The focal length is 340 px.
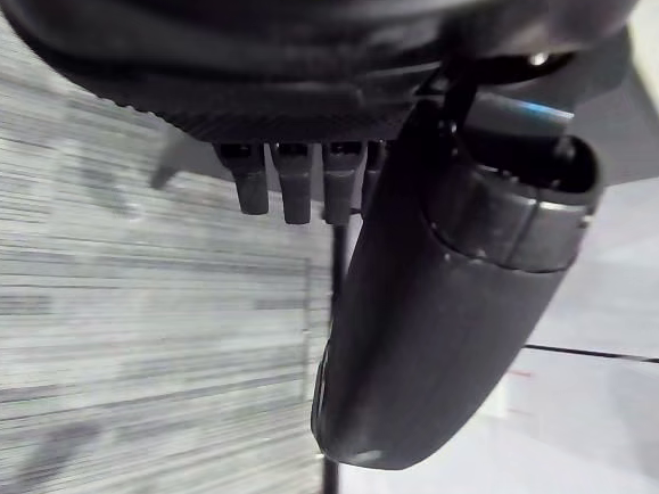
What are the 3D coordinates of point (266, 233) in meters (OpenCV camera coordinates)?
(-0.153, -0.030, 0.857)

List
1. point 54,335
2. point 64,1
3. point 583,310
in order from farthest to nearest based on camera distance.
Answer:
1. point 54,335
2. point 583,310
3. point 64,1

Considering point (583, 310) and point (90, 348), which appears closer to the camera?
point (583, 310)

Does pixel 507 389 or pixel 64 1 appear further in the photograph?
pixel 507 389

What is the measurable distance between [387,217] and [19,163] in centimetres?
75.2

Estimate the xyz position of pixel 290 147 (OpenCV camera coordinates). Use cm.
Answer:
(-1.4, -3.6, 12.6)

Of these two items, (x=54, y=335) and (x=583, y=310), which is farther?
(x=54, y=335)

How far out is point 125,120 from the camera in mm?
693

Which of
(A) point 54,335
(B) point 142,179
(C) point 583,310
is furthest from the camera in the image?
(B) point 142,179

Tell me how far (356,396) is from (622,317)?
58.1cm

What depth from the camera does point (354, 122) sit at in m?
0.077

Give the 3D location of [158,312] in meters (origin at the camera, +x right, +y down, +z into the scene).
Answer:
(-0.332, 0.129, 0.693)

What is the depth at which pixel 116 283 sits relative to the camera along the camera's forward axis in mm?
657

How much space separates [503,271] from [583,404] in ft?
2.060

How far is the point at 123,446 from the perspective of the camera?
2.089ft

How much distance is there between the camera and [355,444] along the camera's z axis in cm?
7.1

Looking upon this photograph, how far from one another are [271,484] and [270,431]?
0.115 metres

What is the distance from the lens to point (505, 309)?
52 millimetres

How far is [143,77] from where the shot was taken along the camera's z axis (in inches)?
2.07

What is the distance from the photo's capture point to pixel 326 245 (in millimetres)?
966

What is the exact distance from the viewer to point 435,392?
61 millimetres

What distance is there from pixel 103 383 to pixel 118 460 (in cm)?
14.3
